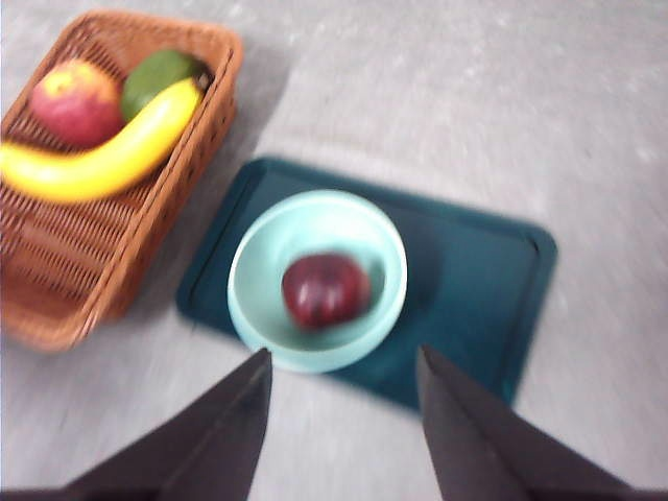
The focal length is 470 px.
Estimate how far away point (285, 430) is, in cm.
33.6
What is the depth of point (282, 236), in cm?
34.9
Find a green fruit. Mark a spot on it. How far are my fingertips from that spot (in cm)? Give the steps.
Where the fingertips would meet: pixel (346, 362), depth ≈ 12.3 cm
Green fruit: pixel (158, 76), depth ≈ 39.7 cm
Forward = object depth - fingertip depth = 39.7 - 12.3 = 27.4 cm
Right of the fingertips ≈ -15.5 cm
Down from the fingertips ≈ -17.4 cm
Total distance = √(forward² + right² + down²) = √(27.4² + (-15.5)² + (-17.4)²) = 36.0 cm
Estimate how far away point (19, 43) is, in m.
0.550
